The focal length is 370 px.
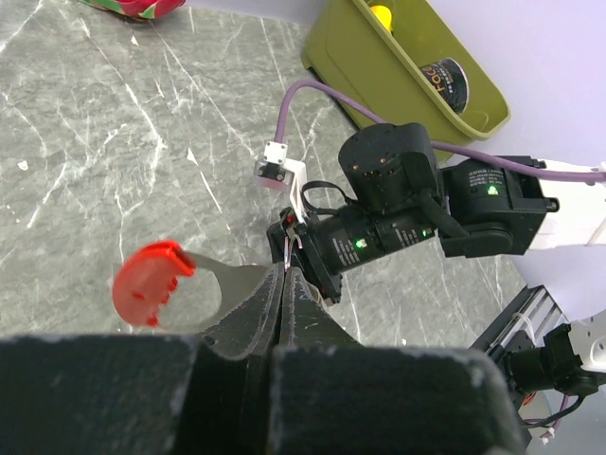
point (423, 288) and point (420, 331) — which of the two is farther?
point (423, 288)

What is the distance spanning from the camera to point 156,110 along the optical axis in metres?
0.48

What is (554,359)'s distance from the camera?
539 mm

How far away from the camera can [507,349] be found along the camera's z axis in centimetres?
63.7

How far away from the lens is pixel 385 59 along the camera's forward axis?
58.2cm

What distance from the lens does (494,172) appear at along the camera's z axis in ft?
1.01

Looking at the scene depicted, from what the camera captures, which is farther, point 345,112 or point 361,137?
point 345,112

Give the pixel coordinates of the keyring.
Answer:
(152, 282)

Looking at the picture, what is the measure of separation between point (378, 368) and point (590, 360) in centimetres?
61.7

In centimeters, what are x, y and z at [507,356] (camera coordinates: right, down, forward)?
(34.8, 21.4, 61.9)

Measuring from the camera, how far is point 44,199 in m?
0.36

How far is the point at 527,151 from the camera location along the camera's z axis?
0.78 m

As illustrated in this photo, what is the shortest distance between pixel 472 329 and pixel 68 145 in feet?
2.09

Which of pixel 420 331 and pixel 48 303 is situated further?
pixel 420 331

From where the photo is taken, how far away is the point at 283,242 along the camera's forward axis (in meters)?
0.34

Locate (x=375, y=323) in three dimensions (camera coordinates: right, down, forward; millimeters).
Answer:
(102, 130, 513)

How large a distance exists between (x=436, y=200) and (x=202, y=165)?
0.993 ft

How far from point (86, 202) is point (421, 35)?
729mm
